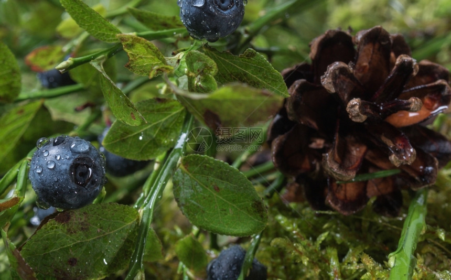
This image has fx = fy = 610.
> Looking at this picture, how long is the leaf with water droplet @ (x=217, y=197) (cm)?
About 1.3 cm, I think.
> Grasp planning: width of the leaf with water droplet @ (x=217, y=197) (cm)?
Around 0.9 cm across.
